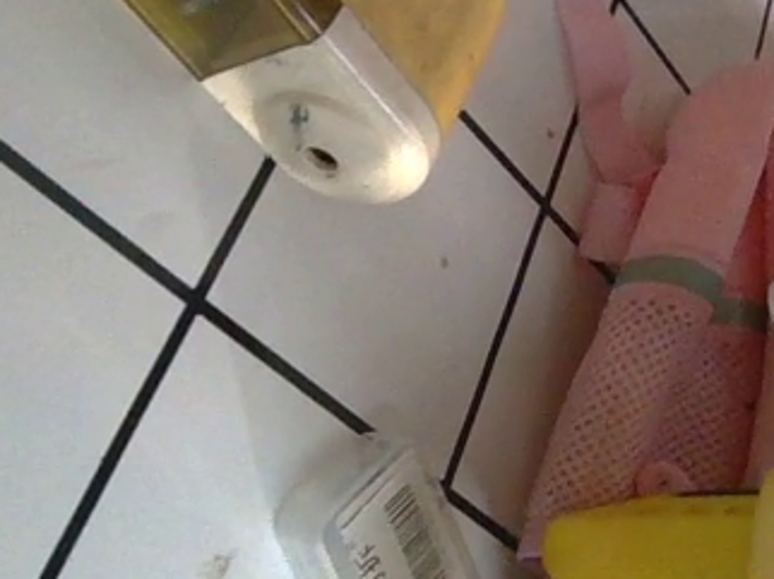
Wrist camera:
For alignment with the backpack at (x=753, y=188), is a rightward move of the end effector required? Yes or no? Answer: Yes.
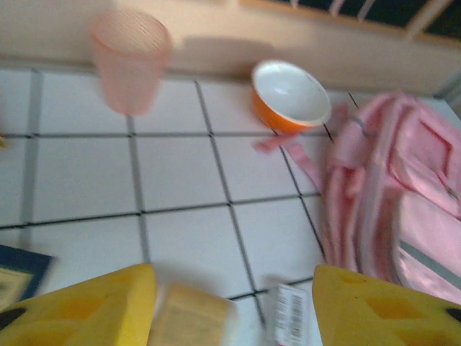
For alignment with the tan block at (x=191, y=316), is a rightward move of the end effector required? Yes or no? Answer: No.
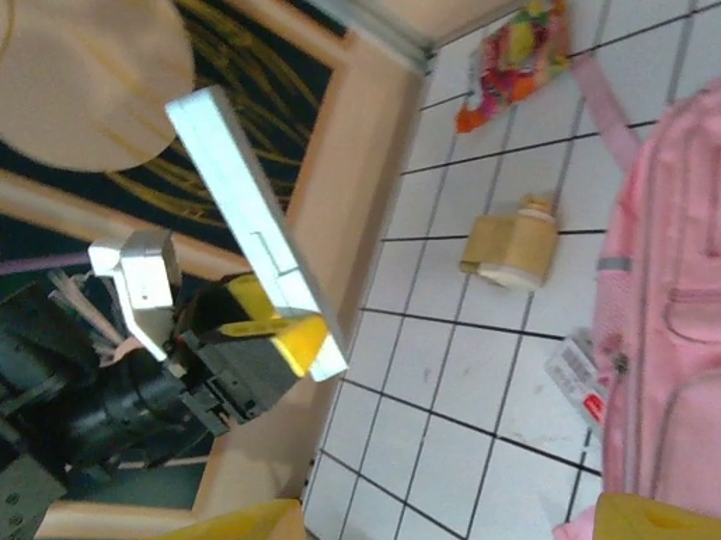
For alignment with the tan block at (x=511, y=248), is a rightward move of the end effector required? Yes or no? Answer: Yes.
